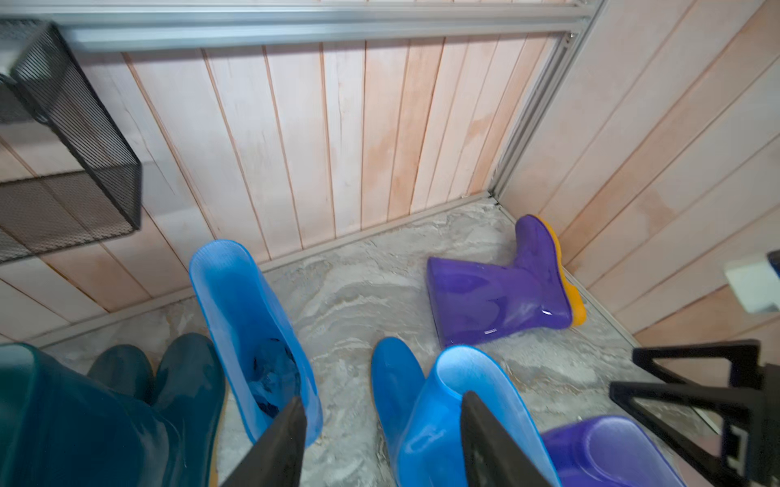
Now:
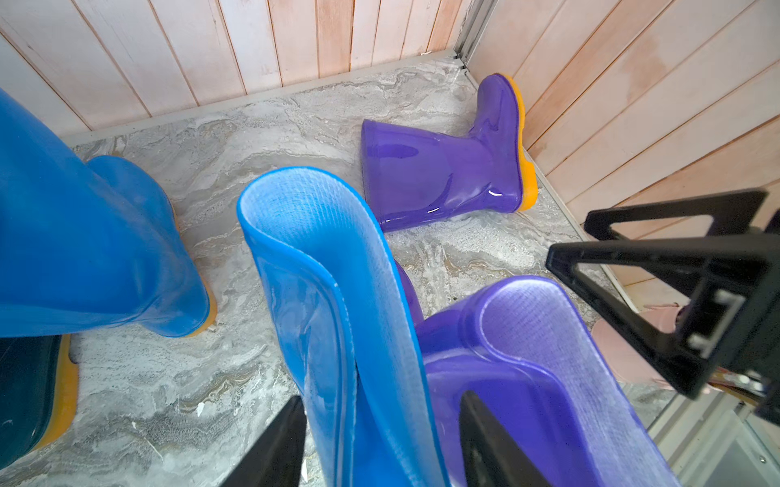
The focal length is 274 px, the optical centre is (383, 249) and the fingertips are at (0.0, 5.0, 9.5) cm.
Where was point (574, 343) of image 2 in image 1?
[657, 468]
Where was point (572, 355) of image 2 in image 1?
[658, 477]
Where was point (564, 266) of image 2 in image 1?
[624, 400]
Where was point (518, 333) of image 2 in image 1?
[617, 458]
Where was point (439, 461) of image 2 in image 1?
out of view
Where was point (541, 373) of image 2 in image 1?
out of view
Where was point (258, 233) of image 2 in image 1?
[449, 391]
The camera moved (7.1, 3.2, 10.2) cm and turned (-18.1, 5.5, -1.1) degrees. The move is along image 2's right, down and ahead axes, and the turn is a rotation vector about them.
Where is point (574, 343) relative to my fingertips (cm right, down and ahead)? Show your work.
Match in image 1: (657, 468)
Lens distortion: small
With the camera's turn undone = (657, 468) rotated by (18.1, -5.5, 1.1) degrees = (569, 345)
Shift in x = 569 - 574 = -5 px, too small to triangulate
Estimated depth ≈ 12.3 cm
Right of the camera ≈ 8.6 cm
Down from the camera ≈ 4.0 cm
Offset = (right, down, depth) - fingertips = (8.6, 4.0, 12.3) - (0.0, 5.0, 9.5) = (8.6, -1.0, 2.8) cm
Is that point where the fingertips would close? no
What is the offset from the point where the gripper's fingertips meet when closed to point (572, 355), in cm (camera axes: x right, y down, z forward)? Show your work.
Match in image 1: (658, 477)
Lens distortion: small
With the camera's turn undone = (658, 477) rotated by (18.1, -5.5, 1.1) degrees = (568, 351)
Shift in x = 568 - 572 = -4 px, too small to triangulate
Estimated depth ≈ 12.2 cm
Right of the camera ≈ 8.5 cm
Down from the camera ≈ 4.5 cm
Offset = (right, down, depth) - fingertips = (8.5, 4.5, 12.2) - (0.0, 5.0, 9.5) = (8.5, -0.5, 2.7) cm
Is that point where the fingertips would close? no
